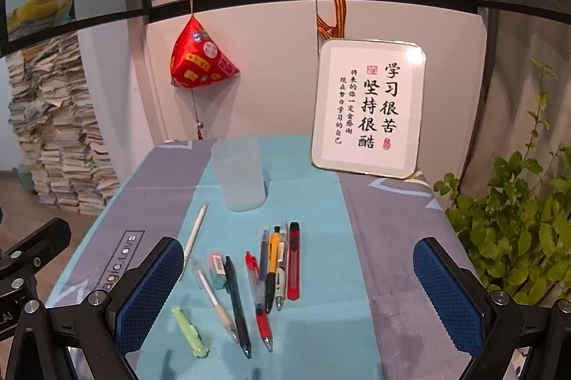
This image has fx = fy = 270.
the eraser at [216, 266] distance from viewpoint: 0.30 metres
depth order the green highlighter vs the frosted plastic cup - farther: The frosted plastic cup
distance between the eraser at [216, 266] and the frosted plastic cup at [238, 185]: 0.13 metres
